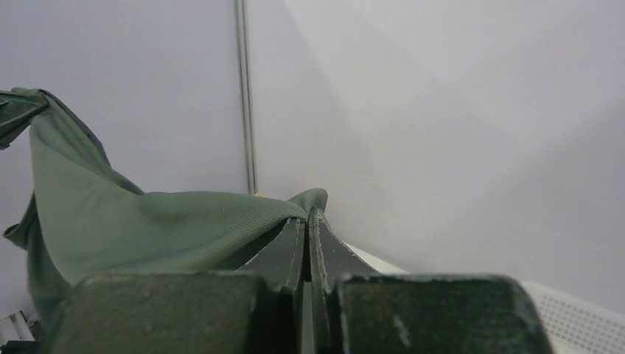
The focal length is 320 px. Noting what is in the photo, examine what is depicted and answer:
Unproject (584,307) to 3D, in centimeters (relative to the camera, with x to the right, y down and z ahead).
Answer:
(56.0, 26.9, 64.9)

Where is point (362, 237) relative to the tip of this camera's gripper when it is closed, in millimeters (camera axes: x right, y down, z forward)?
(152, 166, 822)

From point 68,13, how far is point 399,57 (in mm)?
717

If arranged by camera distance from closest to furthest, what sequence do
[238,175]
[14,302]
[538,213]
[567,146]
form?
[567,146] < [538,213] < [14,302] < [238,175]

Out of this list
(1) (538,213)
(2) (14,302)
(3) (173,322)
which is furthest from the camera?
(2) (14,302)

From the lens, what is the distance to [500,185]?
26.88 inches

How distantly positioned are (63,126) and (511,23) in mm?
728

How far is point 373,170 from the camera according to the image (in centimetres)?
87.2

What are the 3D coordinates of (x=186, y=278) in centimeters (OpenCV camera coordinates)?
(-1.3, 1.0, 3.3)

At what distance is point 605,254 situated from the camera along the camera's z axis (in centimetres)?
60.9

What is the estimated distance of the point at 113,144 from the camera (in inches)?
31.49

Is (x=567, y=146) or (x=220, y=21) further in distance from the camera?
(x=220, y=21)

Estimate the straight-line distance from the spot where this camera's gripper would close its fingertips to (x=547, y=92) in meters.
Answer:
0.641

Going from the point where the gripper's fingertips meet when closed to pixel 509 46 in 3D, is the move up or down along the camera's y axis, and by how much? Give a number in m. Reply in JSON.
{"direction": "up", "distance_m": 0.267}

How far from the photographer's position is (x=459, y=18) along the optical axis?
0.630m

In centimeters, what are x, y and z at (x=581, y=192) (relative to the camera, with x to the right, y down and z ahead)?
(51.4, 2.7, 60.0)

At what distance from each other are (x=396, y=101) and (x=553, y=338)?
2.095 feet

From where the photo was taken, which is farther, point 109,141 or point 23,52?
point 109,141

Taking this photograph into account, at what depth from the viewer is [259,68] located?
3.295 feet

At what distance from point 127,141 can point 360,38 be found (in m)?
0.653

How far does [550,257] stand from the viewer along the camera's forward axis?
2.189 feet

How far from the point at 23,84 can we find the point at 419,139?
0.858 m

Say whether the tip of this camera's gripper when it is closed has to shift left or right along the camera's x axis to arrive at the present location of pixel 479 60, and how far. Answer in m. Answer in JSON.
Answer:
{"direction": "right", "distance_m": 0.336}

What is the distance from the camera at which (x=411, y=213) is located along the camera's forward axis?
83.9 centimetres

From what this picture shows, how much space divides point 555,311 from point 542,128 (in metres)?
0.402

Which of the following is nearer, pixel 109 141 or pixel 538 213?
pixel 538 213

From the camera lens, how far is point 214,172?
1.077 m
